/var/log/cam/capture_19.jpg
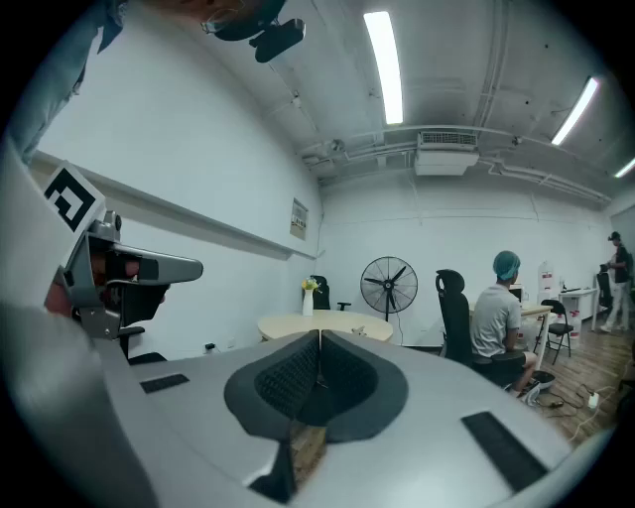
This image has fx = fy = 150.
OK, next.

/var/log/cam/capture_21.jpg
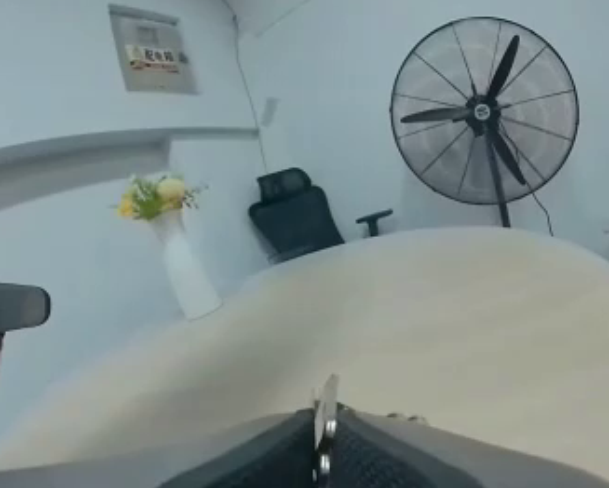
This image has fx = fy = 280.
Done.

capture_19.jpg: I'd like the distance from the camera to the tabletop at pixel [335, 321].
Approx. 3.7 feet.
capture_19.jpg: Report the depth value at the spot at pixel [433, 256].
Approx. 6.8 feet.
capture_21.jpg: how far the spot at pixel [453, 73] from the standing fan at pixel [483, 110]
Approx. 0.7 feet.
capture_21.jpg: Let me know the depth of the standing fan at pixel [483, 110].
Approx. 3.1 feet.
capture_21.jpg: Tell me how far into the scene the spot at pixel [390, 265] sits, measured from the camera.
Approx. 1.6 feet.
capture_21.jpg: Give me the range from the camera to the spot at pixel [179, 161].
Approx. 4.5 feet.
